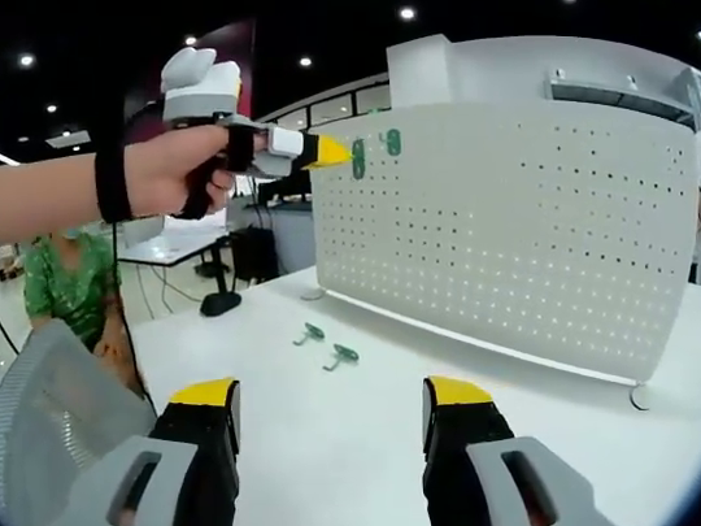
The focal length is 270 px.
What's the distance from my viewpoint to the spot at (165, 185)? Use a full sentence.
The picture puts the spot at (165, 185) at a depth of 16.4 cm.
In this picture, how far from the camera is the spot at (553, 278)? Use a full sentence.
The distance between the lens and the spot at (553, 278) is 30.0 cm.
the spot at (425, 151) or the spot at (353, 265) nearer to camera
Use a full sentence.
In the depth comparison of the spot at (425, 151) and the spot at (353, 265), the closer one is the spot at (425, 151).
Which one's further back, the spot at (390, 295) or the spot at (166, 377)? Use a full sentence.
Comparing the spot at (166, 377) and the spot at (390, 295), the more distant object is the spot at (390, 295).
